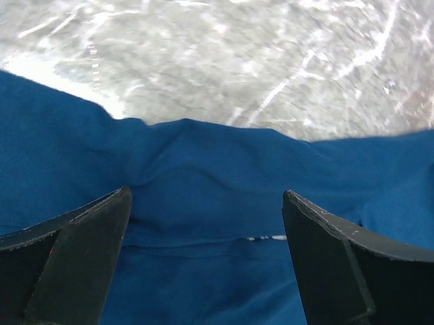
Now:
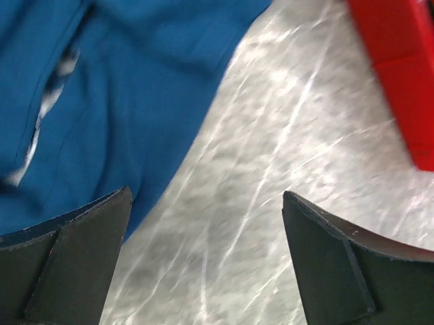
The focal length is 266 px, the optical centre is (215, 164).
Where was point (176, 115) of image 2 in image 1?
hidden
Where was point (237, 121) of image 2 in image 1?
hidden
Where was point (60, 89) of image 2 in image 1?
hidden
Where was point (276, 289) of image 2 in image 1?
out of view
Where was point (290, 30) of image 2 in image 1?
out of view
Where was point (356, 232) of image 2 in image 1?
on the gripper
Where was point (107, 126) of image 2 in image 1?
hidden
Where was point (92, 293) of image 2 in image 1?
on the gripper
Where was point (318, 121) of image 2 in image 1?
out of view
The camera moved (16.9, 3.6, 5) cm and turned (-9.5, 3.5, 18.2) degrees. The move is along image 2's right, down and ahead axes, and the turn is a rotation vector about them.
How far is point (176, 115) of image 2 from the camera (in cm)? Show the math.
In image 1: hidden, so can't triangulate
Estimated depth ≈ 23.2 cm
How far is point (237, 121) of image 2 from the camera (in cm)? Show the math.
In image 1: hidden, so can't triangulate
Estimated depth ≈ 26.7 cm
